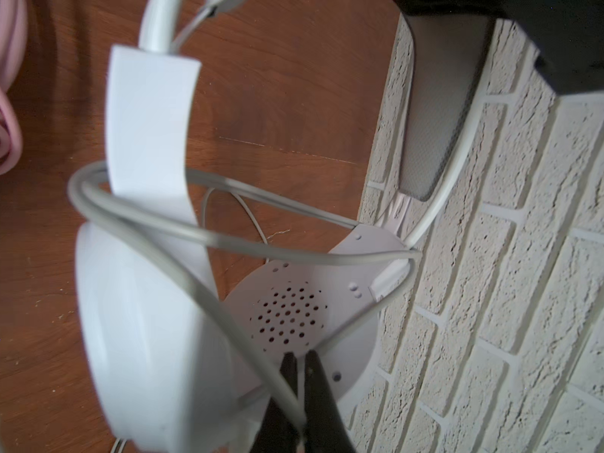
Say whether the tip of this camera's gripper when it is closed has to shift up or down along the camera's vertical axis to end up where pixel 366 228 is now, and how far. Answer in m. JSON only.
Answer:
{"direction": "up", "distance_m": 0.047}

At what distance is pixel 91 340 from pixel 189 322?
0.077 feet

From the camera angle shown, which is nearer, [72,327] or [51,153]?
[51,153]

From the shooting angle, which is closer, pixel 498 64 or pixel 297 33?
pixel 297 33

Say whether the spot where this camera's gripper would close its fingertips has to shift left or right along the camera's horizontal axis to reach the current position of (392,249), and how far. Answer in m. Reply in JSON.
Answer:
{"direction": "right", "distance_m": 0.060}

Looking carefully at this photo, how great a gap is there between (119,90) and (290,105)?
0.813ft

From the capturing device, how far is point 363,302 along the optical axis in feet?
0.463

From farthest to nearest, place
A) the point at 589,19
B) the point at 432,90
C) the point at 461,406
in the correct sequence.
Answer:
the point at 461,406
the point at 432,90
the point at 589,19

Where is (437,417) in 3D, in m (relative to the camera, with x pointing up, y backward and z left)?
(-0.291, -0.421, -0.220)

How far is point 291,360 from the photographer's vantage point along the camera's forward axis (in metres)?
0.089

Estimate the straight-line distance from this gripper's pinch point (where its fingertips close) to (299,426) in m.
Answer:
0.033

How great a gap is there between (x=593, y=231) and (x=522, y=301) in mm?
106

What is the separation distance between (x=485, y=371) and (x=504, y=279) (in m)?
0.130

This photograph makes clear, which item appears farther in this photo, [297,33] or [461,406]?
[461,406]

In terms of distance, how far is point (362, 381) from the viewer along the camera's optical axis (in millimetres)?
113

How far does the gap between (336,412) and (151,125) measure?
84 mm

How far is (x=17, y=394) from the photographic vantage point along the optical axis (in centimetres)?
19.1

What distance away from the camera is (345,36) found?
1.027 feet

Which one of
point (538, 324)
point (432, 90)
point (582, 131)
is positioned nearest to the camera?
point (432, 90)

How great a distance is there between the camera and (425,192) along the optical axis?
152 millimetres

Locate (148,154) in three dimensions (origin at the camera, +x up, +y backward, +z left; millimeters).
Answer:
(17, -65, 40)

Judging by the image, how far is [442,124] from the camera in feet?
0.436

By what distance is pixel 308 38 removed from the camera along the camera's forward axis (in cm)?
27.7

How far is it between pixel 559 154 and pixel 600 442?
1.016 ft

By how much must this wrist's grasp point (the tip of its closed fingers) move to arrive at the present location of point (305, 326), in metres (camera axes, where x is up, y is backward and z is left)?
(-0.001, -0.040, -0.003)

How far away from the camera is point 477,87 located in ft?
0.396

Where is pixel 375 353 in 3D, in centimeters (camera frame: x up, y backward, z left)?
(-5.5, -11.9, -3.4)
